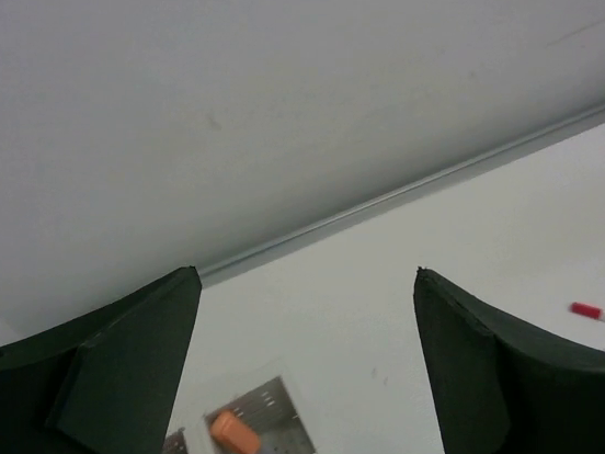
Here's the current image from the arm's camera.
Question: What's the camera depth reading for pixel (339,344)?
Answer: about 53.5cm

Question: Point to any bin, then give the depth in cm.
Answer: (200,444), 35.8cm

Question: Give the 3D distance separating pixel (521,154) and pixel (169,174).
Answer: about 57.8cm

